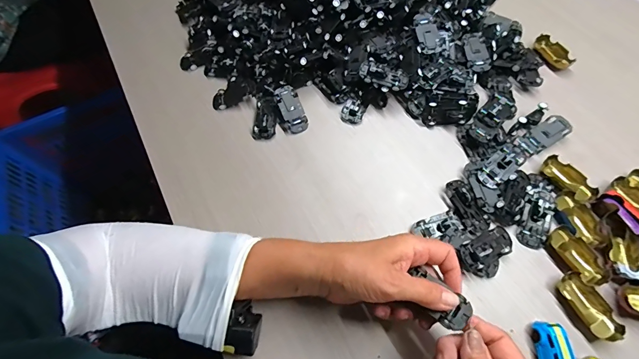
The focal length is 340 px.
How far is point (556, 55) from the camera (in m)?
0.498
